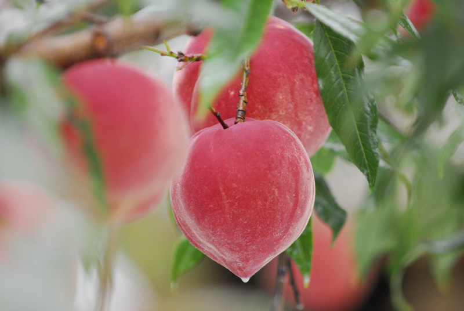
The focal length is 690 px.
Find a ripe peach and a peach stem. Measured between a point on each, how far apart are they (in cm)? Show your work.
Ripe peach: pixel (125, 133), depth ≈ 28.9 cm
Peach stem: pixel (243, 91), depth ≈ 37.1 cm
Difference in the image plane ≈ 5.6 cm
Depth difference = 37.1 - 28.9 = 8.2 cm
Straight-line distance = √(difference in the image plane² + depth difference²) = √(5.6² + 8.2²) = 9.9 cm
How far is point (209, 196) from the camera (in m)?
0.35
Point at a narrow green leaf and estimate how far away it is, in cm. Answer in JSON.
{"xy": [347, 98], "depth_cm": 37.7}
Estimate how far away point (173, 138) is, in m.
0.31
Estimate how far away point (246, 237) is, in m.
0.35
